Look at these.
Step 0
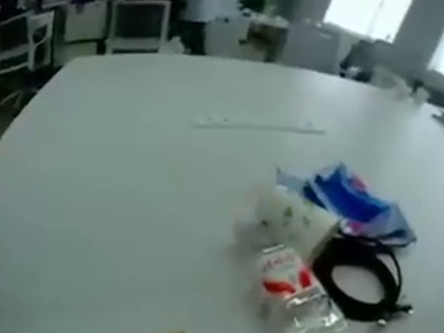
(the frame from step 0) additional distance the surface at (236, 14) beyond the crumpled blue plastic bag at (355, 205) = 2656 mm.
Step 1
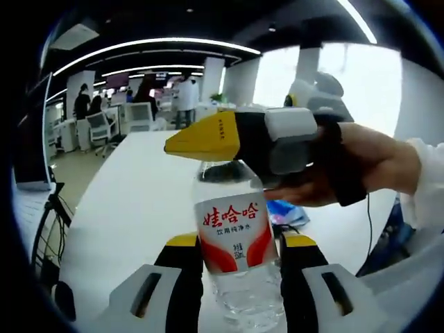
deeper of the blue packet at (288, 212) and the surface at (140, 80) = The surface at (140, 80).
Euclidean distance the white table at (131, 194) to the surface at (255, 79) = 4682 mm.
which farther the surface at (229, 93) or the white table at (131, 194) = The surface at (229, 93).
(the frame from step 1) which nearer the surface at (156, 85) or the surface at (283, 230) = The surface at (283, 230).
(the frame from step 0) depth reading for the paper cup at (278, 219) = 295 mm.
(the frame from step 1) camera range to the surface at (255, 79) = 3914 mm.
